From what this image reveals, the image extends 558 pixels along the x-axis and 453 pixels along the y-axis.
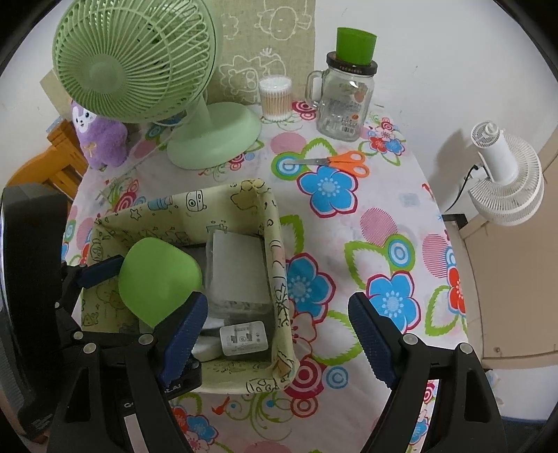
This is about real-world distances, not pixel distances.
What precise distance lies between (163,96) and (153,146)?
0.791 feet

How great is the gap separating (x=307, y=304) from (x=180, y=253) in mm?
144

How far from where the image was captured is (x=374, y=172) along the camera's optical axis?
29.7 centimetres

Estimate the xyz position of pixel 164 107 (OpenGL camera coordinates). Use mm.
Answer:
(-131, 151, -189)

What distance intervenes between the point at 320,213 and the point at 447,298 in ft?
0.708

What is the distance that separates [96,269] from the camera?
142mm

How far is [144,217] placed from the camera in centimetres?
18.0

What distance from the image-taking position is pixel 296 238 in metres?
0.261

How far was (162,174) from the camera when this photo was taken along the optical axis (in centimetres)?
32.1

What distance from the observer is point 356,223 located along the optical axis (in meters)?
0.265

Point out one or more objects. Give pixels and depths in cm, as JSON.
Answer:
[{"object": "flowered cloth", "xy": [384, 223], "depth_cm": 26.3}]

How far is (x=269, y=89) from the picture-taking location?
292 millimetres

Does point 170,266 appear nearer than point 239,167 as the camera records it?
Yes

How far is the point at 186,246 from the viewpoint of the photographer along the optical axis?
0.240 metres

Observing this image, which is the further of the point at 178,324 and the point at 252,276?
the point at 252,276

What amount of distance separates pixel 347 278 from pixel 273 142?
0.792 ft

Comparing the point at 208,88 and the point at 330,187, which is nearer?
the point at 330,187

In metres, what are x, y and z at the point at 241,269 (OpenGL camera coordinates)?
(-0.033, -0.028, -0.191)
